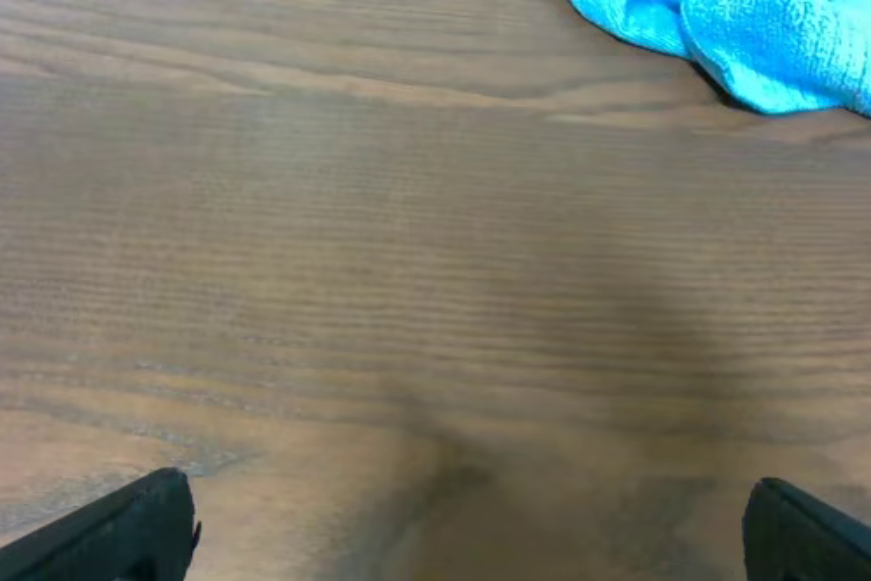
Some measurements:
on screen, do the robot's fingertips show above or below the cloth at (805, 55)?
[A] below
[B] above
A
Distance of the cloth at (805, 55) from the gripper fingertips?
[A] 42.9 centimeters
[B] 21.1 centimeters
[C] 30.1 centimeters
C
